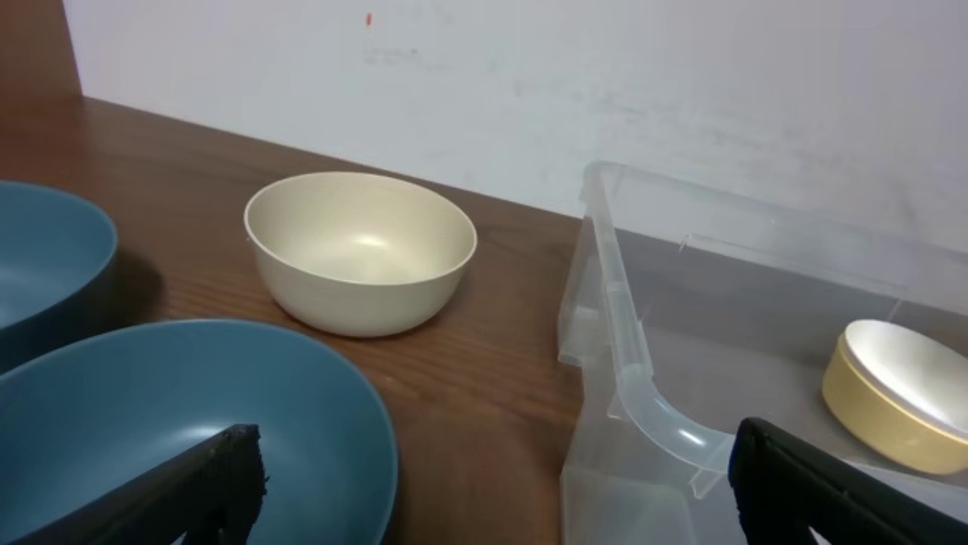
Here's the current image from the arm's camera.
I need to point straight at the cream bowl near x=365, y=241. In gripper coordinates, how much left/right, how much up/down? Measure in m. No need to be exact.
Left 0.11 m / down 0.10 m.
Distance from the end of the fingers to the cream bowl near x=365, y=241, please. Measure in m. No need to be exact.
0.37 m.
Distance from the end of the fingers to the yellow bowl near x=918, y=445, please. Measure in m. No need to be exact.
0.39 m.
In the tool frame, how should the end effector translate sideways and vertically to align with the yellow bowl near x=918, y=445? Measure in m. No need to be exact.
Right 0.30 m / down 0.18 m.
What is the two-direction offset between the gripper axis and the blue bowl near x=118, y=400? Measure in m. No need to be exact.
Left 0.18 m / down 0.09 m.
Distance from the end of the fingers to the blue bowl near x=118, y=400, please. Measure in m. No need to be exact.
0.23 m.
